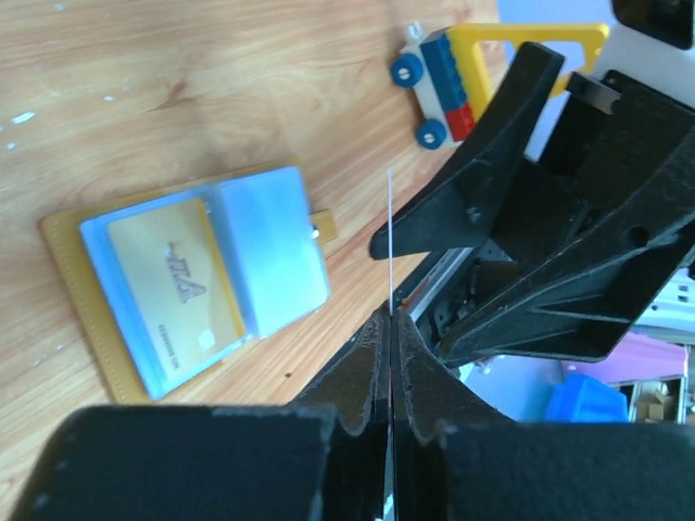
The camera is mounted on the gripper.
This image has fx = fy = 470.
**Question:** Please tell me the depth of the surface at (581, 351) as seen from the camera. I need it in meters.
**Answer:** 0.193 m

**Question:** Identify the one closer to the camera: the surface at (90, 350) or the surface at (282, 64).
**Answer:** The surface at (90, 350)

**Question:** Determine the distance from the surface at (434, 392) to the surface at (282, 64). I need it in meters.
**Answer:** 0.290 m

